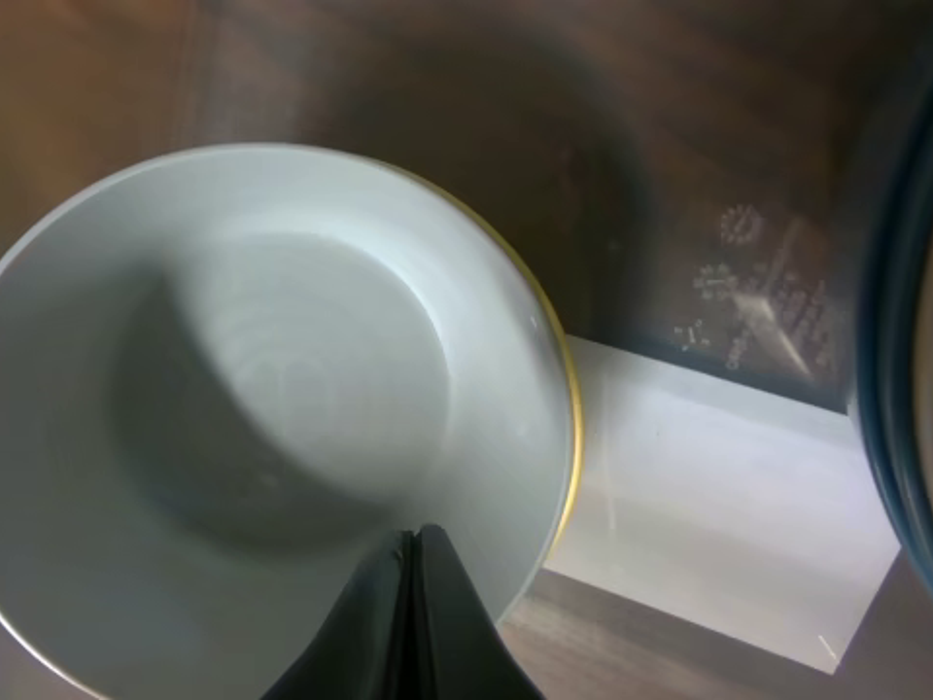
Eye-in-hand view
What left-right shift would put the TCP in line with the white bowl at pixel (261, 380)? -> 3.3 cm left
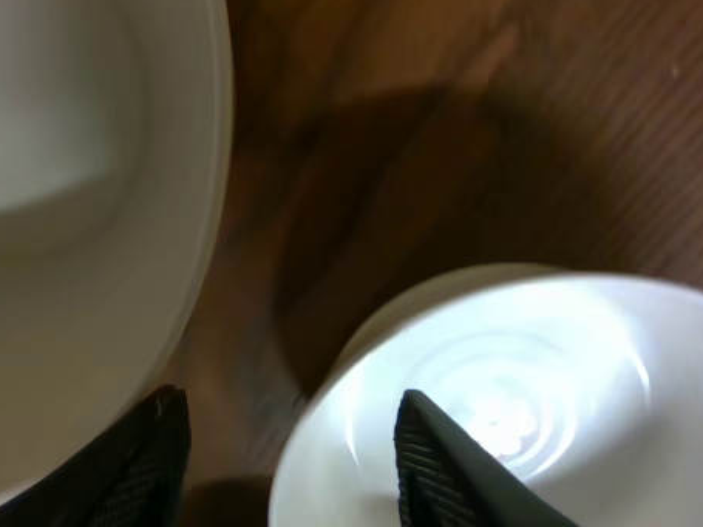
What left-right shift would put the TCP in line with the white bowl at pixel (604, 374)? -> 8.9 cm right
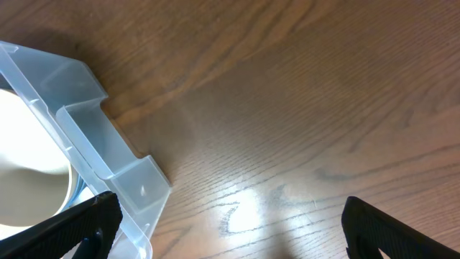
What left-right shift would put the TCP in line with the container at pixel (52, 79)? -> 20.1 cm left
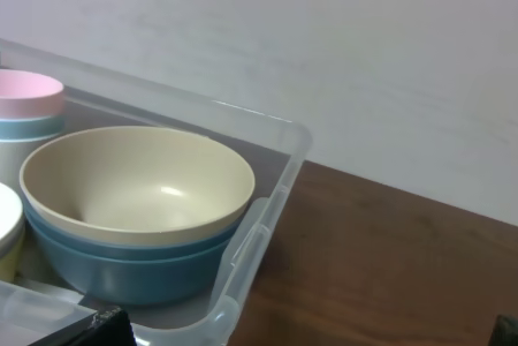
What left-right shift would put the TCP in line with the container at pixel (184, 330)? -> 4.3 cm left
